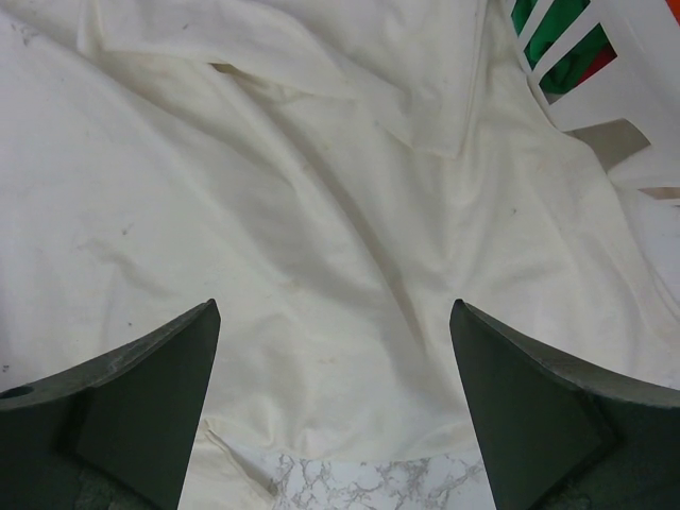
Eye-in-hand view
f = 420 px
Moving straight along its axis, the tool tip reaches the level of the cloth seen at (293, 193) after 0.155 m.
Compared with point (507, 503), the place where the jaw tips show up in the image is higher.
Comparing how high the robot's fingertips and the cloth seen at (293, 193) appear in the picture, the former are lower.
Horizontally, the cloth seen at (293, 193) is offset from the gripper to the left.
